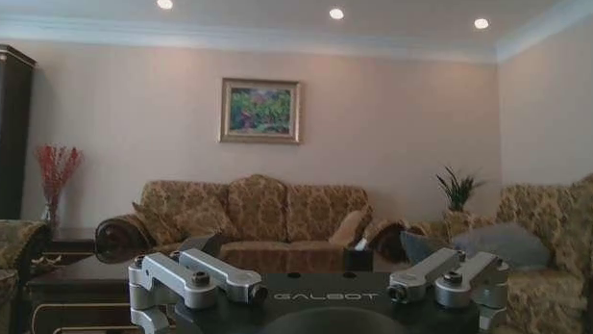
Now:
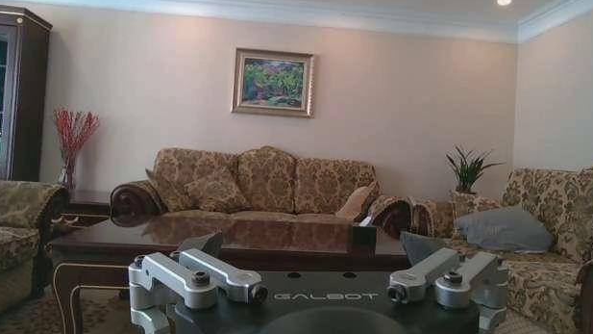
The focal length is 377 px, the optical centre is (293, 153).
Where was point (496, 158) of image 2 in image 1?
[486, 175]
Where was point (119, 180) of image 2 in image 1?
[104, 215]
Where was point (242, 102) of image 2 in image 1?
[230, 131]
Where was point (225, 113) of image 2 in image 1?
[212, 142]
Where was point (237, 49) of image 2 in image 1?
[224, 79]
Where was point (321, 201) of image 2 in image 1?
[314, 228]
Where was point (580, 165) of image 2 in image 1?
[570, 178]
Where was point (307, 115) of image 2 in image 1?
[295, 141]
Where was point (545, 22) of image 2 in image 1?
[521, 43]
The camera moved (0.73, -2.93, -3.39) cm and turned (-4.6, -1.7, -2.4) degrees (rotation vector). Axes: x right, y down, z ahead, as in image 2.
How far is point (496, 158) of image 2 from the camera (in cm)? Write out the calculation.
Match in image 1: (486, 175)
Lens distortion: small
Corrected for the turn = (486, 175) rotated by (4.6, 1.7, 2.4) degrees = (499, 153)
Disparity in y = 153 − 158 = -5 px, too small to triangulate
Depth by eye ≈ 384.8 cm
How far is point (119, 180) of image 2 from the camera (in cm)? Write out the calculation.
Match in image 1: (104, 215)
Lens distortion: small
Corrected for the turn = (104, 215) rotated by (4.6, 1.7, 2.4) degrees = (118, 176)
Disparity in y = 176 − 180 = -4 px, too small to triangulate
Depth by eye ≈ 351.1 cm
